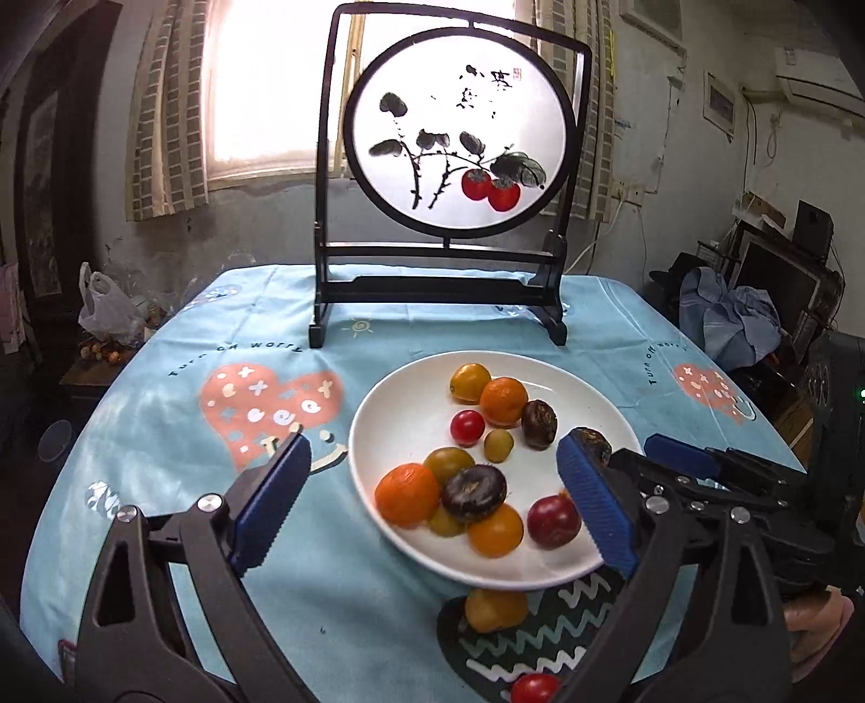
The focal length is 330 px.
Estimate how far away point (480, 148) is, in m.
0.370
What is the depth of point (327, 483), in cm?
23.7
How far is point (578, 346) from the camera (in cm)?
45.5
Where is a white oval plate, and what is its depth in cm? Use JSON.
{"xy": [400, 420], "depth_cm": 29.7}
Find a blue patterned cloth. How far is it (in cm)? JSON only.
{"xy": [352, 611], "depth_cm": 15.7}
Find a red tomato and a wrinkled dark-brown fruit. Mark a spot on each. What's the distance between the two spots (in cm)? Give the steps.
Red tomato: at (466, 425), depth: about 28.0 cm
Wrinkled dark-brown fruit: at (539, 420), depth: about 27.5 cm
Gap in the image plane: about 6.4 cm
Depth gap = 28.0 - 27.5 = 0.5 cm
Straight-line distance = sqrt(gap in the image plane^2 + depth gap^2) = sqrt(6.4^2 + 0.5^2) = 6.4 cm
